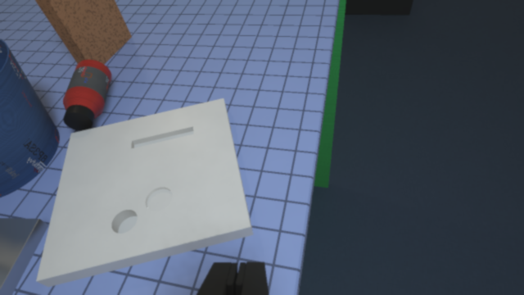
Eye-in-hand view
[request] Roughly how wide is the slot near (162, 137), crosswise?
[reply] about 1.1 cm
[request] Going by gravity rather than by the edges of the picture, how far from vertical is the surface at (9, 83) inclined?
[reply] about 8°
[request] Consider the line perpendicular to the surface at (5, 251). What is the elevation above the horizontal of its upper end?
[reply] about 90°
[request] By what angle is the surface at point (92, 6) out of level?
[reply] about 90°
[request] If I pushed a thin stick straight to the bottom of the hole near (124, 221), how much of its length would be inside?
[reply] about 1.3 cm
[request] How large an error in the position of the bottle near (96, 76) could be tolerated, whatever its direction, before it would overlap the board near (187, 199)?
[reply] about 0.9 cm
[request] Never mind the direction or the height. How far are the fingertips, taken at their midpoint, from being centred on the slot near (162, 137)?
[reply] about 21.9 cm
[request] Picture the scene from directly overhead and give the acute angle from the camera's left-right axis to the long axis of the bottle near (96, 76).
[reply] about 82°
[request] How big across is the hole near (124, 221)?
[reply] about 2.3 cm
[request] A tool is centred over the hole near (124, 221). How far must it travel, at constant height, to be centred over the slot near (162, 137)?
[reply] about 9.9 cm
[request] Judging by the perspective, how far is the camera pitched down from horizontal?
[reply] about 50°
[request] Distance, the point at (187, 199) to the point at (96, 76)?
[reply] about 22.0 cm
